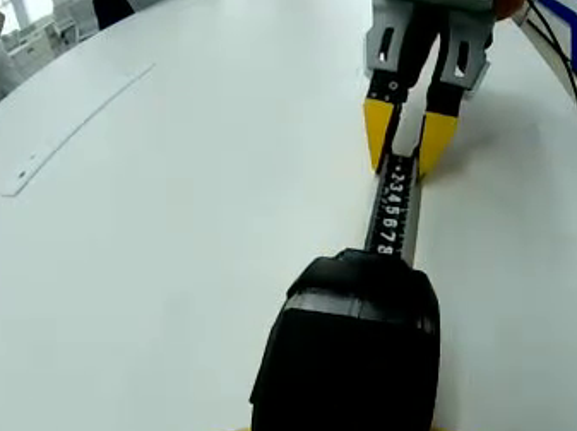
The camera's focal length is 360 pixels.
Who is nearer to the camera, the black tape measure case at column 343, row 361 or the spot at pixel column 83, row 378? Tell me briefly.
The black tape measure case at column 343, row 361 is in front.
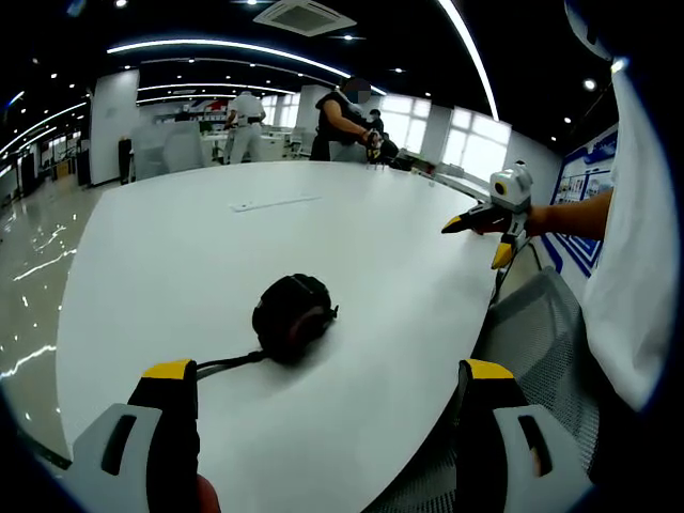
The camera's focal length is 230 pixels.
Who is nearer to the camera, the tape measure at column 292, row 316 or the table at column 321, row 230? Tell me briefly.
The tape measure is in front.
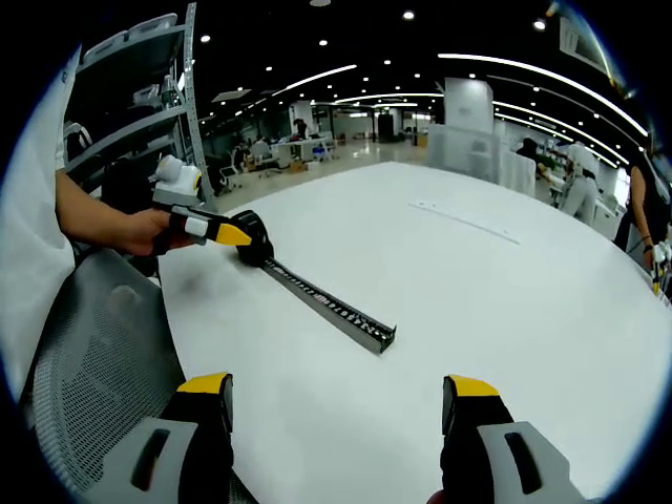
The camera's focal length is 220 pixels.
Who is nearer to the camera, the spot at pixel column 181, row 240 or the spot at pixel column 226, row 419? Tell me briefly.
The spot at pixel column 226, row 419 is in front.
